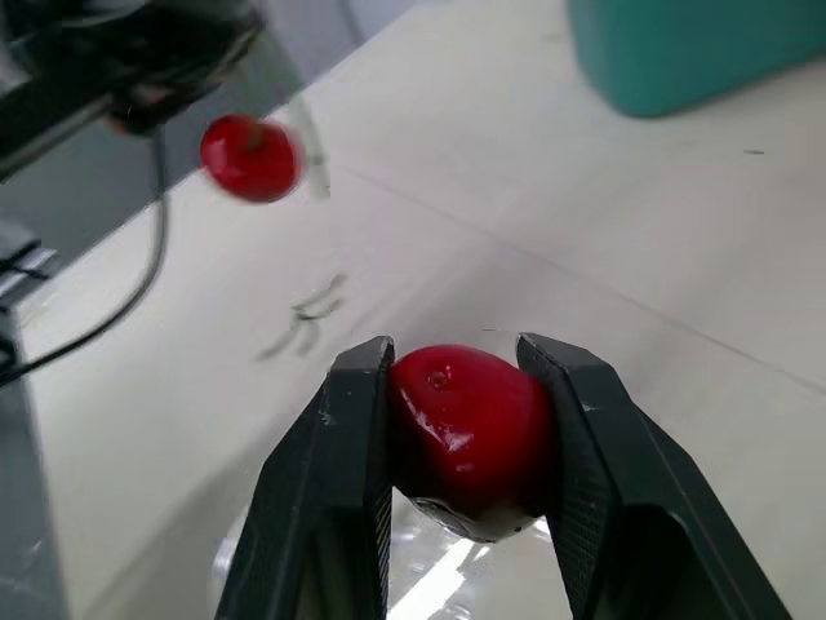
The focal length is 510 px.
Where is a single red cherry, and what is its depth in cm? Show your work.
Pixel: (470, 425)
Edges: (474, 348), (474, 540)
Apparent size = 540 − 348 = 192 px
Actual size ≈ 3.0 cm
Distance from the camera = focal length × actual size / apparent size = 510 × 3.0 / 192 = 8.0 cm
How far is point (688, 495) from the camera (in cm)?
5.9
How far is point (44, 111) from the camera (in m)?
0.146
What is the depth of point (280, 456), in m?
0.065
